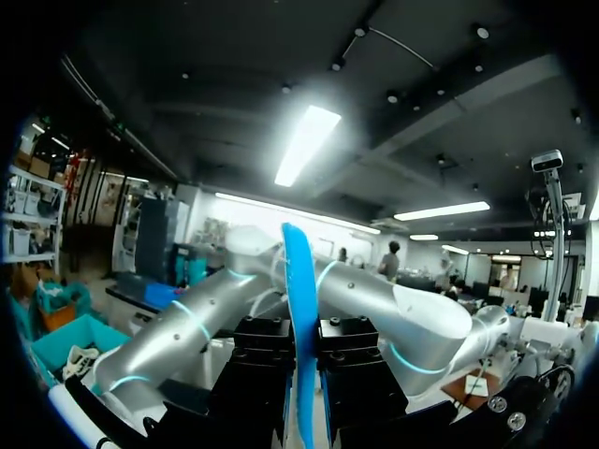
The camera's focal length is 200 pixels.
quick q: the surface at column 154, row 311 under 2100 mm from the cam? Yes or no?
Yes.
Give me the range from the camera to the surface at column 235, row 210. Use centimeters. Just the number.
568.0
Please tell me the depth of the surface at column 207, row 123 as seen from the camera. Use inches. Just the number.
118.7
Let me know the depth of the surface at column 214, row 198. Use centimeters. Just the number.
558.5
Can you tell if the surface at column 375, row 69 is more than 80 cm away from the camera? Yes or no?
Yes.
